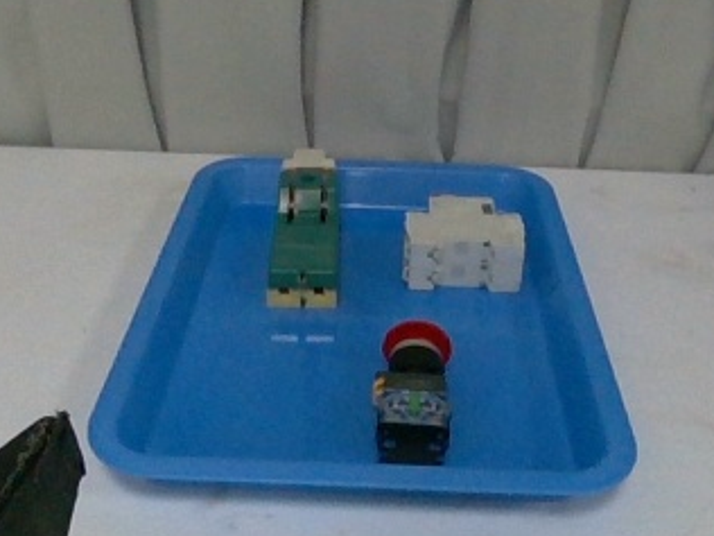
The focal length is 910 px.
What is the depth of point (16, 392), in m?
0.498
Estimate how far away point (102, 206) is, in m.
0.675
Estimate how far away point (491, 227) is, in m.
0.583
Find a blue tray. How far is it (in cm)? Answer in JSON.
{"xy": [218, 403], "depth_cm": 48.9}
